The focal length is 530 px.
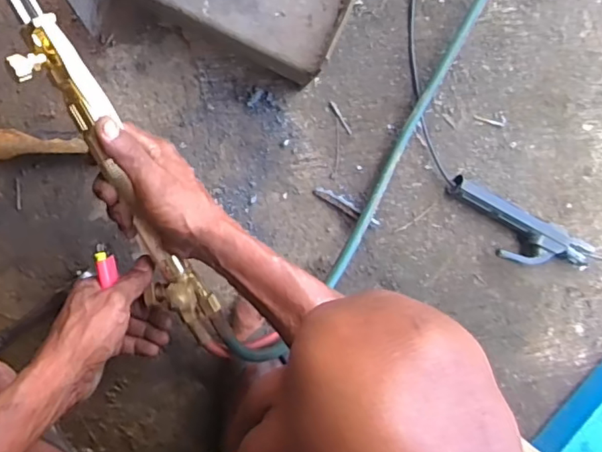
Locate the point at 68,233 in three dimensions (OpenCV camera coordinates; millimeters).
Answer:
(-259, 7, 586)

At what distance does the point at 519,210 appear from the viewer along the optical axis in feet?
2.04

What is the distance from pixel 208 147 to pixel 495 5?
1.245ft

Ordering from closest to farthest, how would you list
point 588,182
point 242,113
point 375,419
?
point 375,419
point 242,113
point 588,182

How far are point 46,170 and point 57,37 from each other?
0.21 m

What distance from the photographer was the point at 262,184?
60.3cm

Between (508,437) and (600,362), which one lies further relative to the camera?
(600,362)

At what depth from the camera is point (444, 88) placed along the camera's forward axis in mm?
622

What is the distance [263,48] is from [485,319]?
0.41m

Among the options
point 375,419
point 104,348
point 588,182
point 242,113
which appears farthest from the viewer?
point 588,182

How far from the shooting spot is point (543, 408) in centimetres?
66.5

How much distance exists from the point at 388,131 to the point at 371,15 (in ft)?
0.45

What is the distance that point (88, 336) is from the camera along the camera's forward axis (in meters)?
0.42

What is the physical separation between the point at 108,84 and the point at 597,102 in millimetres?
574

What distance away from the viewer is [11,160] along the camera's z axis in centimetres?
56.4

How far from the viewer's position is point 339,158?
609 millimetres

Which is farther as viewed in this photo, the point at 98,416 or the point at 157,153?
the point at 98,416

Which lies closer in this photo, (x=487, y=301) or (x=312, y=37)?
(x=312, y=37)

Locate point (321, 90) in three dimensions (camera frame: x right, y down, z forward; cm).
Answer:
(2.3, -15.6, 59.9)

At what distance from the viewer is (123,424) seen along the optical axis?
2.029 ft

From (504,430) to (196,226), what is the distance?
0.891ft

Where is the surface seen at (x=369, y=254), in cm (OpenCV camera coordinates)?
(7.8, 3.1, 62.4)

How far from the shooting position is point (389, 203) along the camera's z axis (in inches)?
24.35
